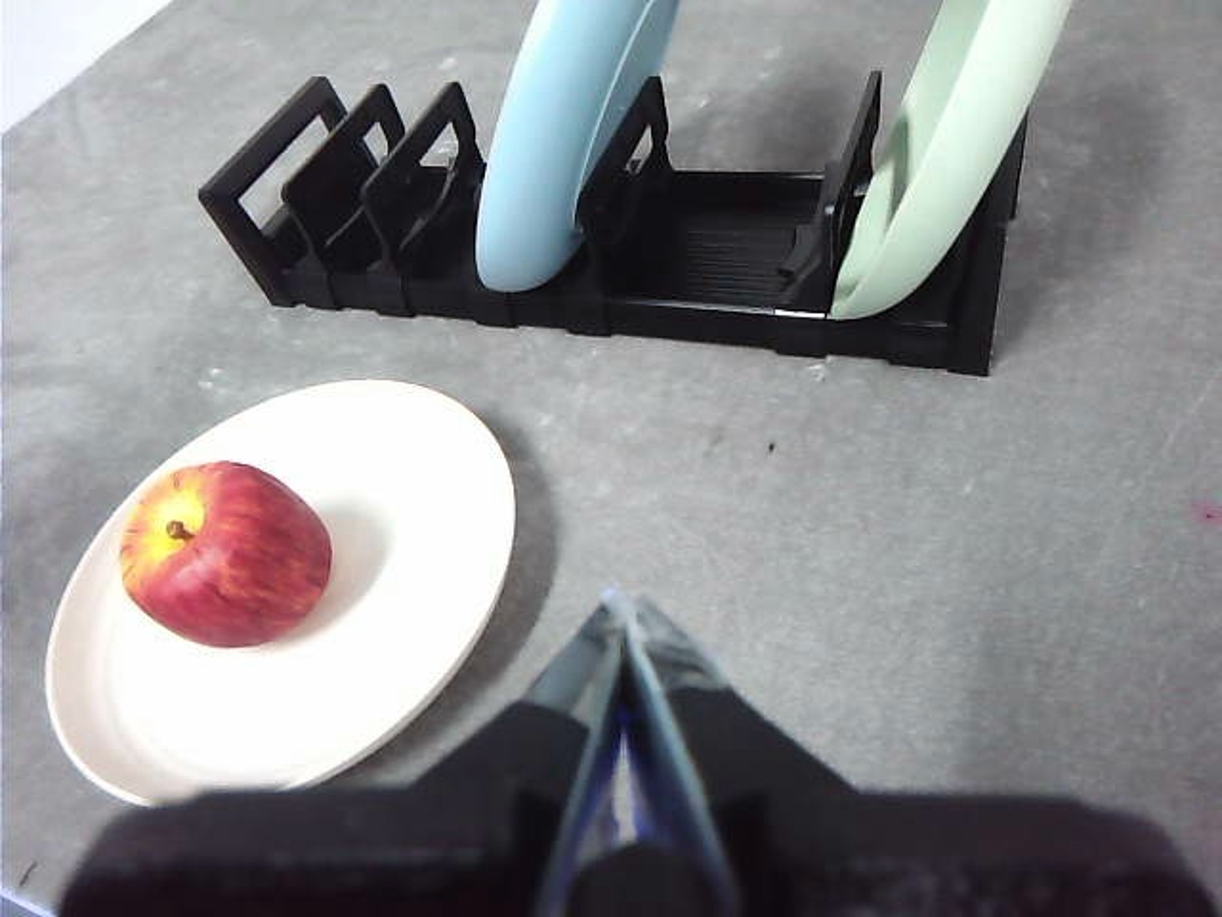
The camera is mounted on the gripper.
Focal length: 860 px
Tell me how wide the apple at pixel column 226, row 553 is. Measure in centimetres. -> 7.6 centimetres
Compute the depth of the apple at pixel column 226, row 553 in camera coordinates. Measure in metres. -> 0.313 metres
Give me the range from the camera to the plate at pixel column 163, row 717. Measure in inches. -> 13.6 inches
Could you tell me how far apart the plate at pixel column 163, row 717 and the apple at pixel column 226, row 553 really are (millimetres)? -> 85 millimetres
